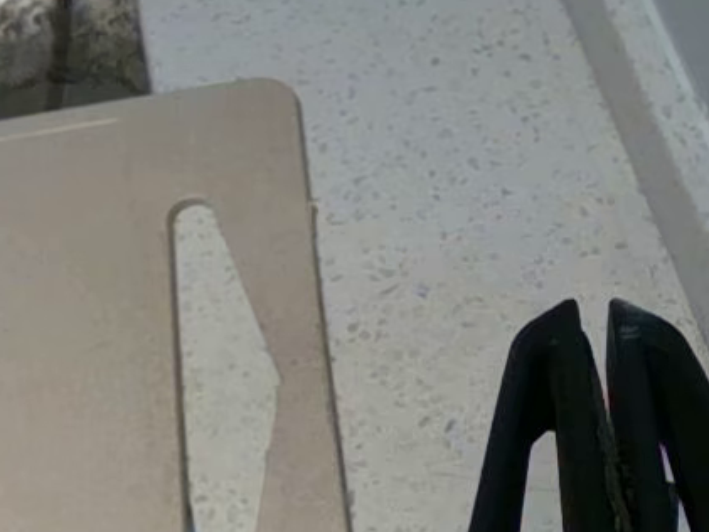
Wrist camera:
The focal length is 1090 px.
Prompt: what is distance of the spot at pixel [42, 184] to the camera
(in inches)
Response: approximately 17.0 inches

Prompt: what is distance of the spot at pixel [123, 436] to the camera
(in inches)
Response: approximately 14.8 inches

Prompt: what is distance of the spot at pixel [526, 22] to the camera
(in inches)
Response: approximately 18.7 inches

